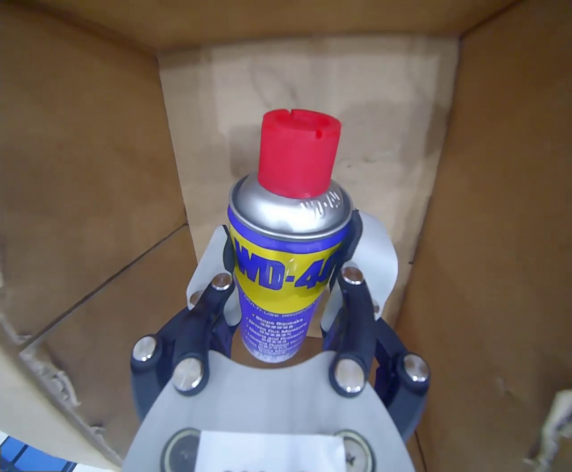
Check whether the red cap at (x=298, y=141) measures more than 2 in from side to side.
nope
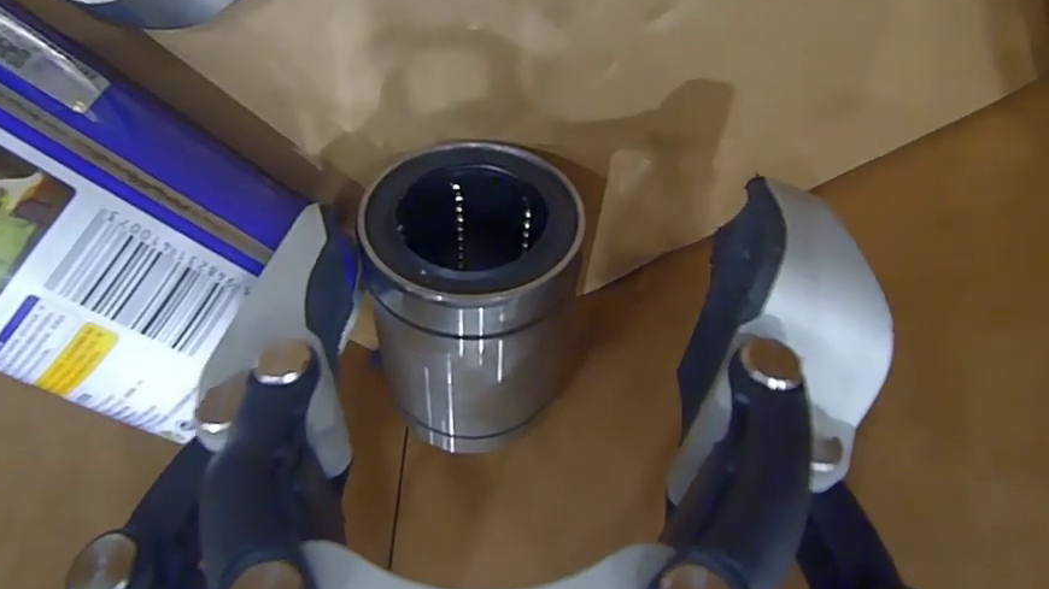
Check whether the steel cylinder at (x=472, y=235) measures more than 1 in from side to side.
yep
